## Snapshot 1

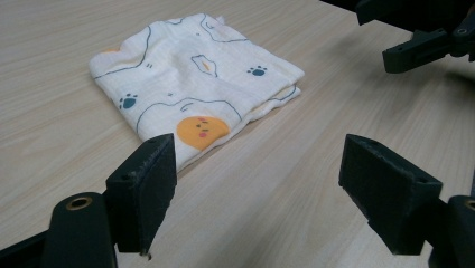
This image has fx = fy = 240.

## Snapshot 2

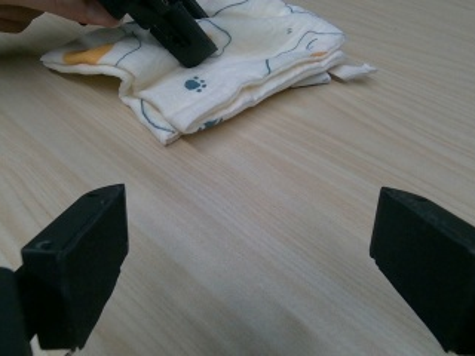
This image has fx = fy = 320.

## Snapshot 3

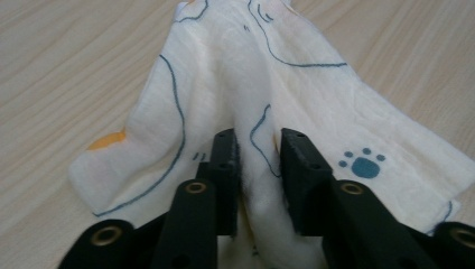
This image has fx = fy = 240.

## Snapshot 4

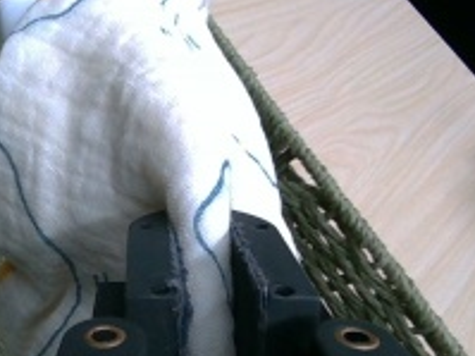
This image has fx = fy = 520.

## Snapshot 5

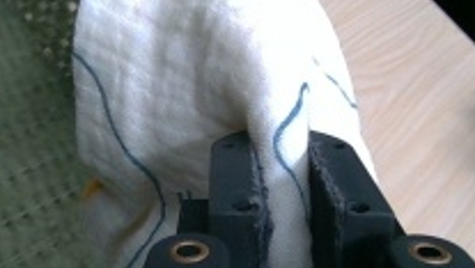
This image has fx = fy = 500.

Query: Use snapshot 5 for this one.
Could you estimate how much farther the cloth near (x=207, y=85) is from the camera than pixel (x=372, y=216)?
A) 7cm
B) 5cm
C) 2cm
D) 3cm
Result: D)
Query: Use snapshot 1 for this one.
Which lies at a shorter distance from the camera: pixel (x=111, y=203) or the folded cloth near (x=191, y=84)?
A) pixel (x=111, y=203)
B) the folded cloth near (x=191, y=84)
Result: A)
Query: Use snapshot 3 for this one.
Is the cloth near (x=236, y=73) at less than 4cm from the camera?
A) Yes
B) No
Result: B)
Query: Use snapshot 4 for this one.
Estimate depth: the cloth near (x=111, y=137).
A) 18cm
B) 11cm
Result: B)
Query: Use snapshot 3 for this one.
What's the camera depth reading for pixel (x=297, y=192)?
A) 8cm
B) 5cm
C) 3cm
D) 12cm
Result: A)
